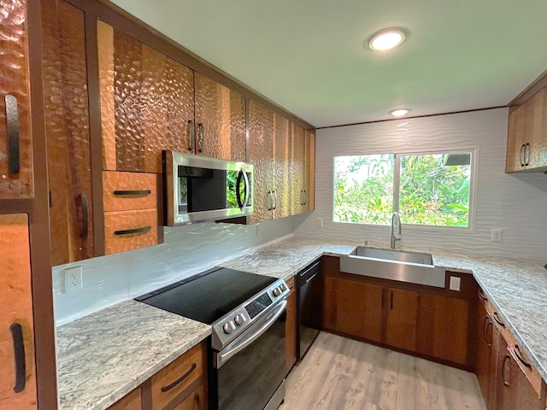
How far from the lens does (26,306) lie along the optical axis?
2.02ft

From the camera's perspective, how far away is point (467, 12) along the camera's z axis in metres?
1.10

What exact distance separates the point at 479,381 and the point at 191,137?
2.76 metres

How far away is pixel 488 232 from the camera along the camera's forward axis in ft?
8.29

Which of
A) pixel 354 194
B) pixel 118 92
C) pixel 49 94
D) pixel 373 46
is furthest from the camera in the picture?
pixel 354 194

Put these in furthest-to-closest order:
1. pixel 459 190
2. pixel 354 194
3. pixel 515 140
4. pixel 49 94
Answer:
pixel 354 194, pixel 459 190, pixel 515 140, pixel 49 94

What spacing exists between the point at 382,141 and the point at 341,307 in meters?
1.89

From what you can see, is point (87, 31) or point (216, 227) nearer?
point (87, 31)

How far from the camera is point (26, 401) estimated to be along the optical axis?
62cm

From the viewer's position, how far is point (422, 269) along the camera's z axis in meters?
2.27

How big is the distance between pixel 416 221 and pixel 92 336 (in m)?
2.96

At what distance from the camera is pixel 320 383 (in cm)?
209

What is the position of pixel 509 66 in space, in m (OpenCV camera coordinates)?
(1.46, -0.86, 1.59)

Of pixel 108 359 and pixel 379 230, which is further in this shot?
pixel 379 230

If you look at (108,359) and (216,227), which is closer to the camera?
(108,359)

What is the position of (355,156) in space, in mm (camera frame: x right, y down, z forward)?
(996, -589, 3139)

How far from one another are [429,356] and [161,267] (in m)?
2.44

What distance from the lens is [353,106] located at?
7.86 feet

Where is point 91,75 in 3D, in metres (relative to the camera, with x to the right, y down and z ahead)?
(-0.71, -0.51, 1.01)

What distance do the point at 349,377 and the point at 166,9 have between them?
8.97ft

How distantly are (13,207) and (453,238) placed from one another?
10.7 feet

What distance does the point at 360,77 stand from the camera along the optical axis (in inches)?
68.9

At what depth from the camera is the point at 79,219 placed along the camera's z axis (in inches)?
38.8
